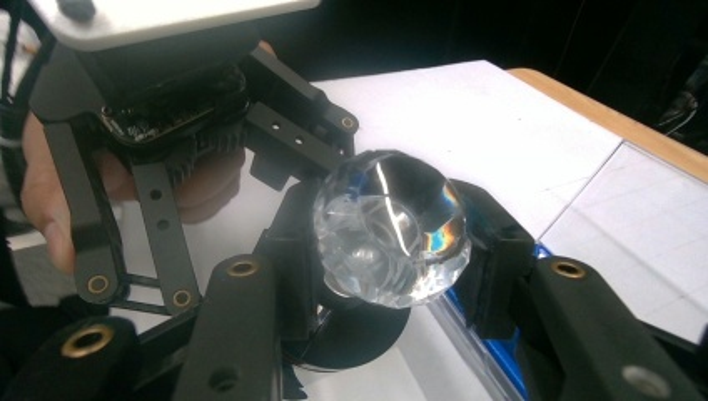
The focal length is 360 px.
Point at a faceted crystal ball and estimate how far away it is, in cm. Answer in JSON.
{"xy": [394, 243], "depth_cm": 7.4}
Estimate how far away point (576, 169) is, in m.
0.347
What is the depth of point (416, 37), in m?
1.082
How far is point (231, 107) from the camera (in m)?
0.127
